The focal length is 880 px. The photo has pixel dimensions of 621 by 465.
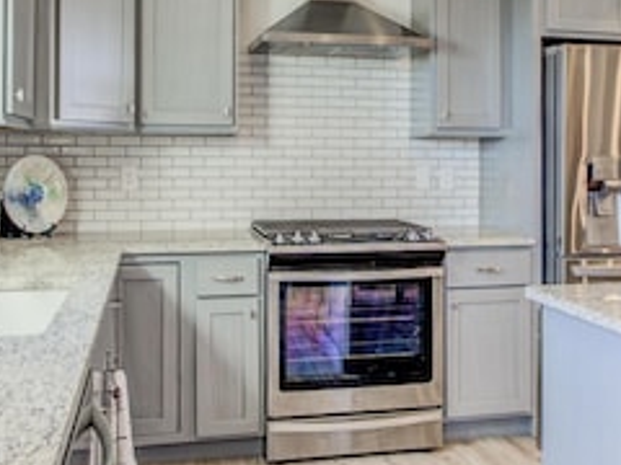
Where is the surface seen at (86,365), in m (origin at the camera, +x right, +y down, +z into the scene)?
(-0.40, 0.24, 1.75)

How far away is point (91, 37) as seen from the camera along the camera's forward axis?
3703mm

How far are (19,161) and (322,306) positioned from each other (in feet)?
4.89

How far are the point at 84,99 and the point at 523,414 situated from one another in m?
2.36

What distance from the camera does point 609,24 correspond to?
3.85 meters

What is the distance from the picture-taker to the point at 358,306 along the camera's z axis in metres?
3.85

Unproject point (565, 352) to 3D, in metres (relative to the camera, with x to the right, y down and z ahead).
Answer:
(0.69, 0.32, 2.36)

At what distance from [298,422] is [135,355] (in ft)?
2.37

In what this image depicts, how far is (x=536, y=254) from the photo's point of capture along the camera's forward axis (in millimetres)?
3942

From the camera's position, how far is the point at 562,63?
12.3ft

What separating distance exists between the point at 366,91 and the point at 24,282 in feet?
7.24

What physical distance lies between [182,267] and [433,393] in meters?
1.21

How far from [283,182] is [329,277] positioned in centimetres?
82

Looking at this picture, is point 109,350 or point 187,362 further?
point 187,362

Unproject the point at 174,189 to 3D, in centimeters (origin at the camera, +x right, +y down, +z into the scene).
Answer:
(-64, -22, 439)

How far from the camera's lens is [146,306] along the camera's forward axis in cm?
378

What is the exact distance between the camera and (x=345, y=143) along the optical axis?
14.7ft

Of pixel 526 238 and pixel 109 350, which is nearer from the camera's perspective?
pixel 109 350

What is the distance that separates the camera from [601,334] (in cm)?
216

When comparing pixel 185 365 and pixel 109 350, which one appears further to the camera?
pixel 185 365

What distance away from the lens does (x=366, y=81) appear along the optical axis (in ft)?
14.7
